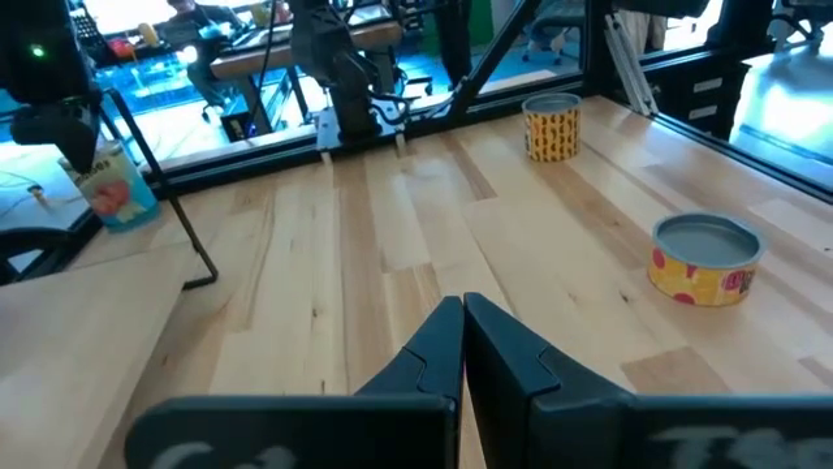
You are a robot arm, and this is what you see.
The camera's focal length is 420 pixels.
the yellow can seen at x=551, y=110 depth value - 18 inches
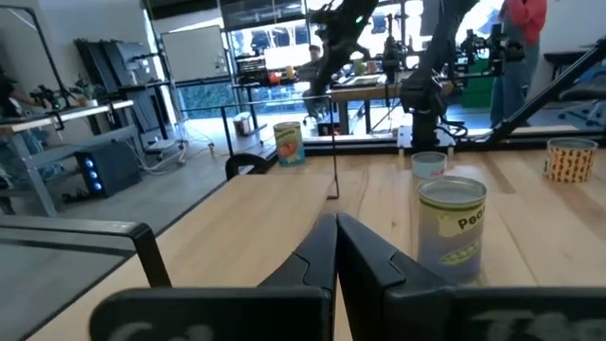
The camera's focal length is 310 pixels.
the yellow-and-blue can seen at x=287, y=131 depth value - 28 inches
